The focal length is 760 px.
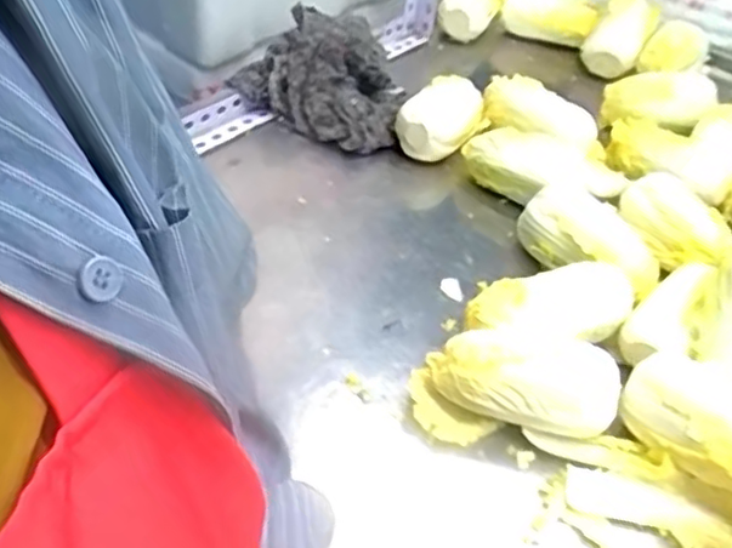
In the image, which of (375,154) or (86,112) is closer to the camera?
(86,112)

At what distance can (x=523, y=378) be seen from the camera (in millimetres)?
528

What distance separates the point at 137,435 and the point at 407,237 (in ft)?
1.775

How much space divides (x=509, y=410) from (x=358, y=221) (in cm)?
27.0

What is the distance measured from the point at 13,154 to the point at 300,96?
26.88 inches

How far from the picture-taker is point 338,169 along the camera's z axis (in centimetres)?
79.6

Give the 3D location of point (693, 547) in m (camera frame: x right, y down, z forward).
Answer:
(0.224, 0.188, 0.522)

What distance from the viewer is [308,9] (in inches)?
33.60

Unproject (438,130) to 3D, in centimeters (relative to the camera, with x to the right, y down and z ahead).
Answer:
(7.2, -14.4, 77.4)

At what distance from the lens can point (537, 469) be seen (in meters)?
0.550

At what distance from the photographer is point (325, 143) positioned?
32.30 inches

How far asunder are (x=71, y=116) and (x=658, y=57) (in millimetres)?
944

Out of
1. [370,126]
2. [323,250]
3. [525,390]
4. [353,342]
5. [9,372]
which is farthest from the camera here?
[370,126]

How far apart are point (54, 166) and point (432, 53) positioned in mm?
912

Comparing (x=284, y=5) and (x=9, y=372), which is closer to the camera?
(x=9, y=372)

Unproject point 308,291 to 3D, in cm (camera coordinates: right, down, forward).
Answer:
(-5.1, 1.6, 66.7)

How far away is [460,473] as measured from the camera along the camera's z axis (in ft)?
1.821

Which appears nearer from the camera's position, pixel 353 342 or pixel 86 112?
pixel 86 112

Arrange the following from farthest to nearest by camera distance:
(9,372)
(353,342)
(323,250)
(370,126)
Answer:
(370,126) > (323,250) > (353,342) > (9,372)

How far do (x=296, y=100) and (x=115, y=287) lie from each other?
680mm

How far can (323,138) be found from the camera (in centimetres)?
82.2

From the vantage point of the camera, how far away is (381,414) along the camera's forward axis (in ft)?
1.905

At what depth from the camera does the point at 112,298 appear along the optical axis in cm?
18.5
